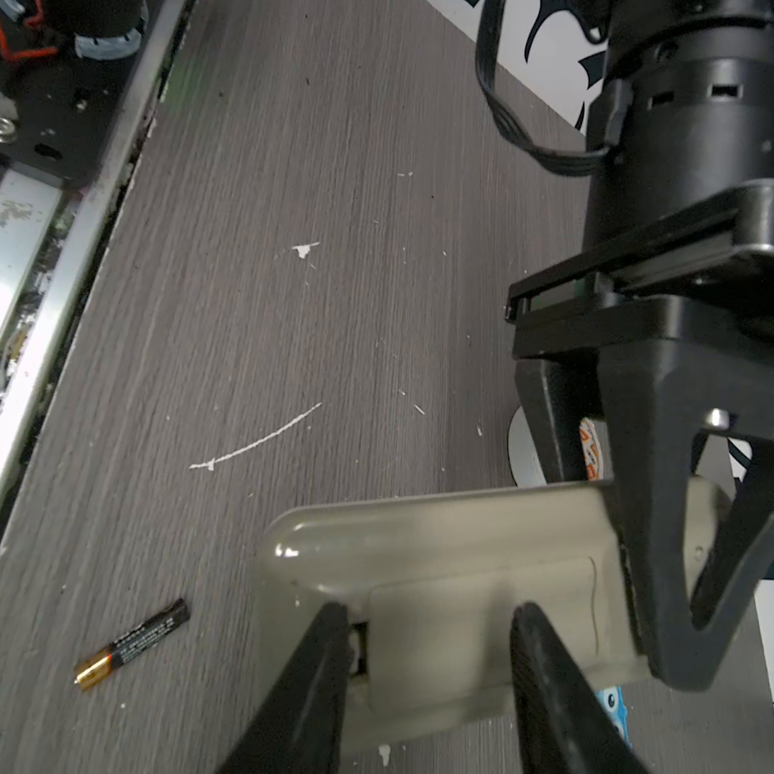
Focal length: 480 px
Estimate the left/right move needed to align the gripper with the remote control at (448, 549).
right 4 mm

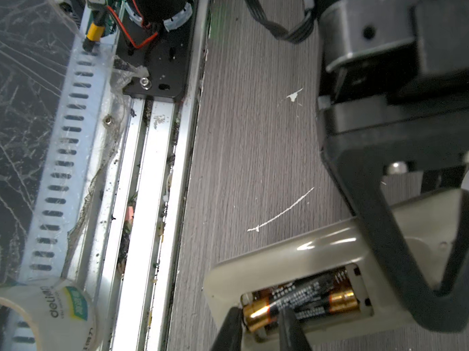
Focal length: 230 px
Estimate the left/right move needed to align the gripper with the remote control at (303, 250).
right 20 mm

